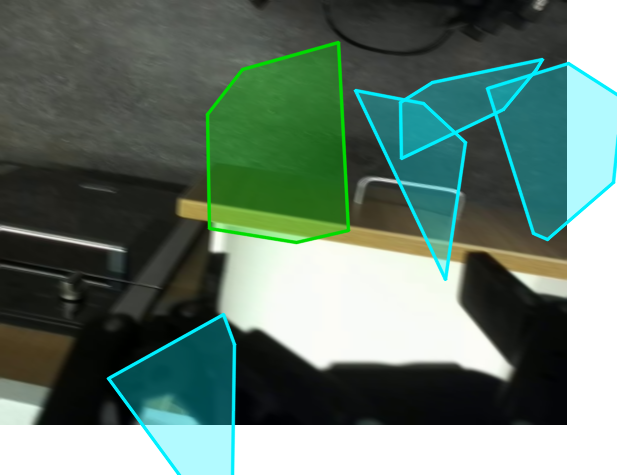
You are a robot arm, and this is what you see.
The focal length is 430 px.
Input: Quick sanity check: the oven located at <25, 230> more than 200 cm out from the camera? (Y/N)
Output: N.
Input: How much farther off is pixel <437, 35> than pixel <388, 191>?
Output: 58.1 cm.
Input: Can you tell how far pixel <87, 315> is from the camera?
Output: 62.5 cm.
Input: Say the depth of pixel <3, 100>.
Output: 129.7 cm.
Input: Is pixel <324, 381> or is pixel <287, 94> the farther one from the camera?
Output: Pixel <287, 94>.
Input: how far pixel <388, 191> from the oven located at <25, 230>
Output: 63.0 cm.
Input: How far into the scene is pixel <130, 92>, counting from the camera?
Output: 125.8 cm.
